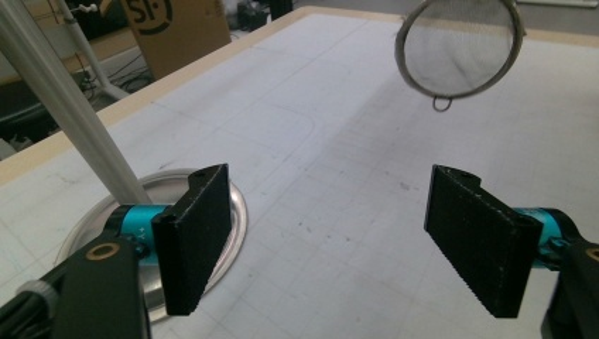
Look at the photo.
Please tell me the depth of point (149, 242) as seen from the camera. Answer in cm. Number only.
7.6

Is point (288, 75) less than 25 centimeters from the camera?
no

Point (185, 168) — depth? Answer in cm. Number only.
30.3

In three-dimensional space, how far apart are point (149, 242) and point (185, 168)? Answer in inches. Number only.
9.5

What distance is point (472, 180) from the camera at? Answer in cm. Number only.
9.0

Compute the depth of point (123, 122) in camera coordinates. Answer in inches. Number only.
15.1

